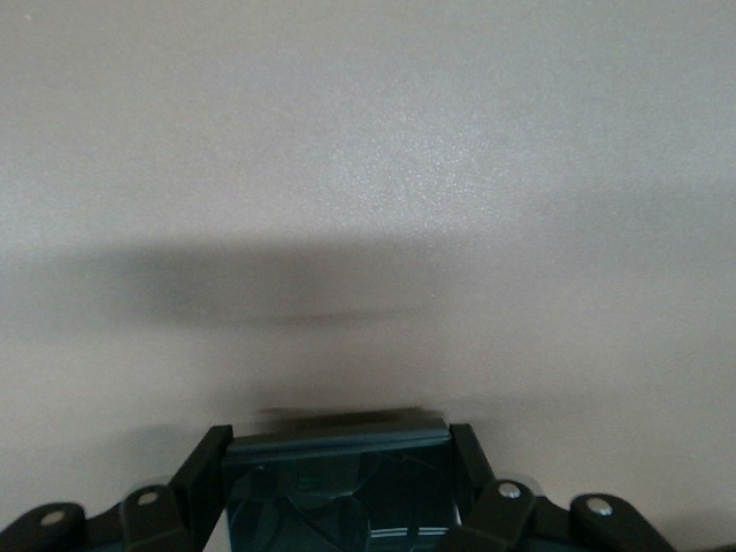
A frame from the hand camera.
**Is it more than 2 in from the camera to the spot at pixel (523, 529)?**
Yep

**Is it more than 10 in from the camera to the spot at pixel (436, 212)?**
Nope

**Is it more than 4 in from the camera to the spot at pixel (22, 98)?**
Yep

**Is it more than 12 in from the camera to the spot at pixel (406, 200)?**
Nope

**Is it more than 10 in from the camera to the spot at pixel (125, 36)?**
Nope

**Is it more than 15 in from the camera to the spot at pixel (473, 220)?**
Nope

